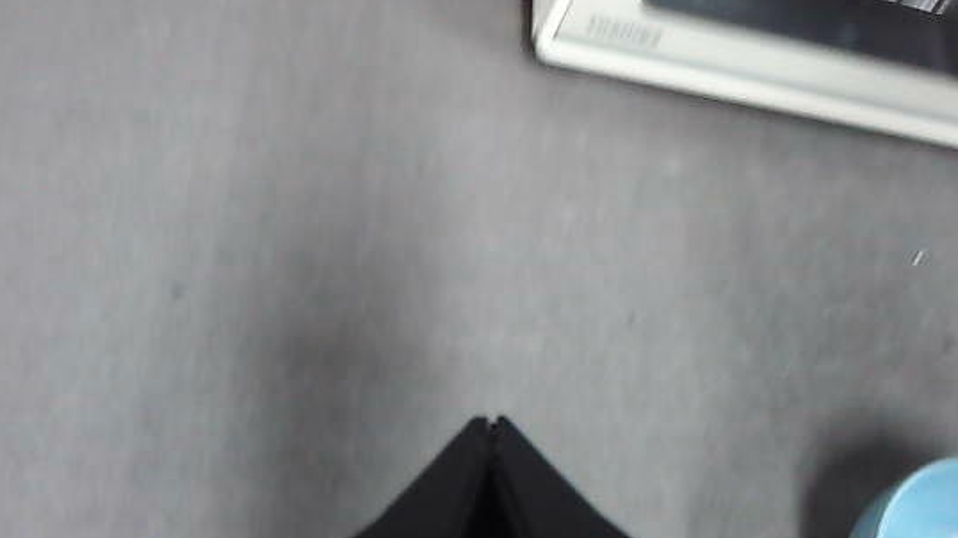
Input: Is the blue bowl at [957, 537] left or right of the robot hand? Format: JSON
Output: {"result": "right"}
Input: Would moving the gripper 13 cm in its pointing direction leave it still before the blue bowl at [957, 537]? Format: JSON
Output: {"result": true}
